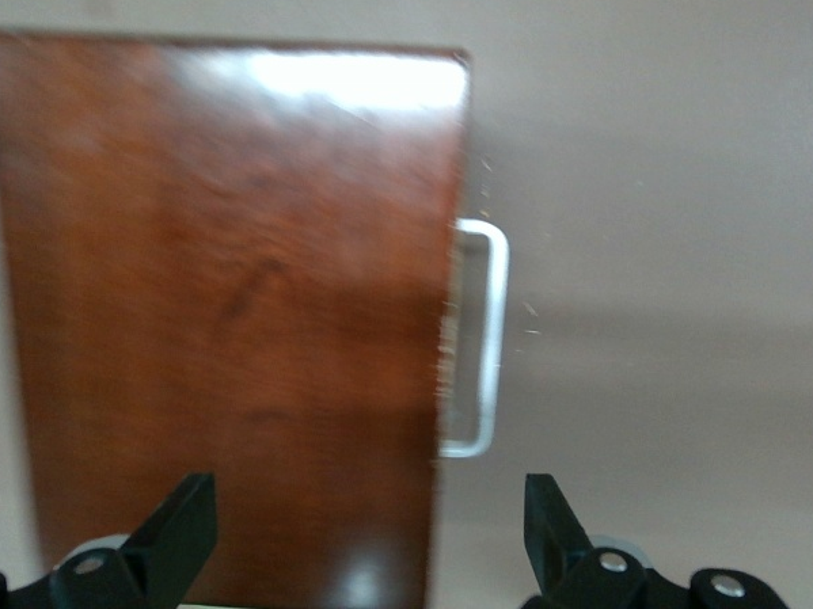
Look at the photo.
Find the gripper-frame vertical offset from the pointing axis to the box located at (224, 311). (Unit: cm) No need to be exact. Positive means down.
-4
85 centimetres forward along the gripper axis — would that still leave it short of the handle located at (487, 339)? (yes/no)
No
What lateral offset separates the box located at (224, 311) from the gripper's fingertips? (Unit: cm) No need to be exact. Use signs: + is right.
-9
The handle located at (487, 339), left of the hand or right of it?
right
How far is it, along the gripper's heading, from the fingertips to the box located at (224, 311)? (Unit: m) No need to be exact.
0.14
